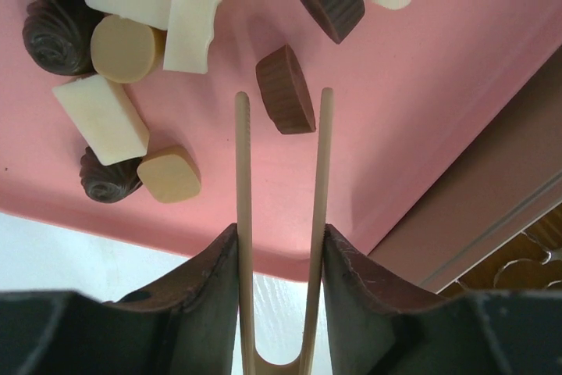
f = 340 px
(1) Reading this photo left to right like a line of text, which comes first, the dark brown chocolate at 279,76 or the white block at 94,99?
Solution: The white block.
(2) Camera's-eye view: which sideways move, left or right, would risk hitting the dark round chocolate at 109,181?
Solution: Left.
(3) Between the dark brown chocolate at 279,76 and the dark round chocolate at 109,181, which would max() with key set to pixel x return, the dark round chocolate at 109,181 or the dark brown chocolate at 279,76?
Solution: The dark brown chocolate.
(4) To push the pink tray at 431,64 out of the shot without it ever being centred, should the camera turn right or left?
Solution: Left.
